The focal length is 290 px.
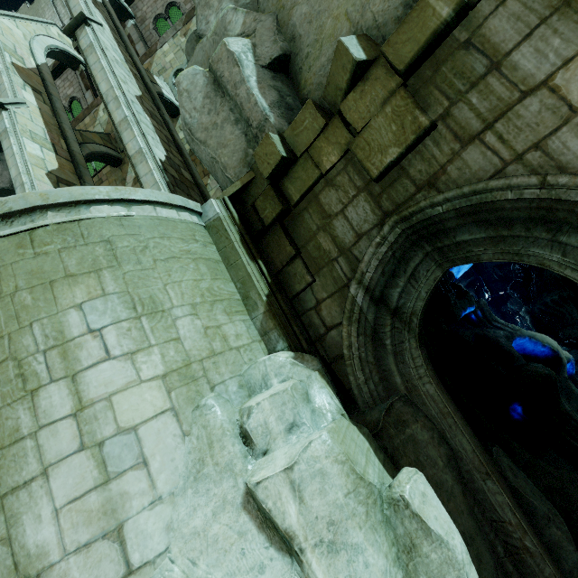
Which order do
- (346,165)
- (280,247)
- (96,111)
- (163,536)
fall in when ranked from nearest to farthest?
(163,536)
(346,165)
(280,247)
(96,111)

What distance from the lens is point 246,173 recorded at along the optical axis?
5418 mm

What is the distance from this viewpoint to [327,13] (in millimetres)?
4664

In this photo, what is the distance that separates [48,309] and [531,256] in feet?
19.2

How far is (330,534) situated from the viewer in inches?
104

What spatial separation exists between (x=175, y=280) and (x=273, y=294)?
1580mm

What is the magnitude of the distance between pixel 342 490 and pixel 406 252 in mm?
3181

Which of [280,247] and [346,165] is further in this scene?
[280,247]

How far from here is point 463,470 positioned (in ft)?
14.3

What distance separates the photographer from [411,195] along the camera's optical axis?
391 centimetres

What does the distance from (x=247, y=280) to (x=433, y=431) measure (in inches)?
145

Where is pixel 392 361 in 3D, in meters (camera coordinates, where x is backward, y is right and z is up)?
(-4.66, 1.67, -1.17)

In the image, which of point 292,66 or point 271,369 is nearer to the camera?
point 271,369

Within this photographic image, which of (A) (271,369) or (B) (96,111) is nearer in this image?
(A) (271,369)

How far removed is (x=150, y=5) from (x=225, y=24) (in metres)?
17.2

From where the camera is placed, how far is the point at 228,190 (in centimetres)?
546

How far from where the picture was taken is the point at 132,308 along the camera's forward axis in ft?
11.6

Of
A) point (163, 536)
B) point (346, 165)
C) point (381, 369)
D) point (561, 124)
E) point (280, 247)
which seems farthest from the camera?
point (280, 247)

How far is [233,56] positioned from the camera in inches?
210

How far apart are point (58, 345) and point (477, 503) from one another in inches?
233

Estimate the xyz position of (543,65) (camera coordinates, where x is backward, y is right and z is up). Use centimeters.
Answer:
(-299, 263, 231)

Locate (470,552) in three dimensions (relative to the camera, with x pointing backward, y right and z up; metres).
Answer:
(-3.73, 2.35, -3.40)

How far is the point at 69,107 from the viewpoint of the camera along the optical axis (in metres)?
18.5
